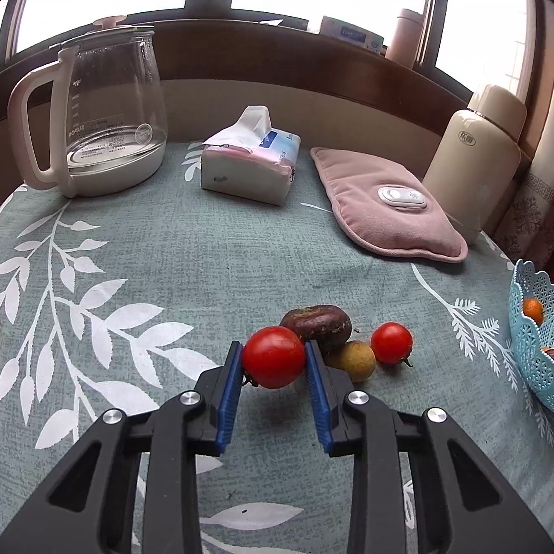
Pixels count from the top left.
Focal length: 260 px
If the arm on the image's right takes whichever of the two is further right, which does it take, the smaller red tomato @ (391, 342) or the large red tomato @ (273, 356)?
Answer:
The smaller red tomato.
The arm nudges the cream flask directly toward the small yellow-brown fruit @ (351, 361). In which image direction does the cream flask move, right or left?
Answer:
Left.
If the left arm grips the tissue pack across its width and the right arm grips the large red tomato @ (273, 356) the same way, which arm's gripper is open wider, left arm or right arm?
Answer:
Left arm.
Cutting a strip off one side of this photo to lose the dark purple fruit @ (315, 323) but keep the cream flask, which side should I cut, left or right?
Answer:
Left.
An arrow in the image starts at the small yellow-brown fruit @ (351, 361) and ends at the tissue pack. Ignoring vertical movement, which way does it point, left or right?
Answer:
Left.
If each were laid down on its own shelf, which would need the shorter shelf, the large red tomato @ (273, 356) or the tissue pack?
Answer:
The large red tomato.
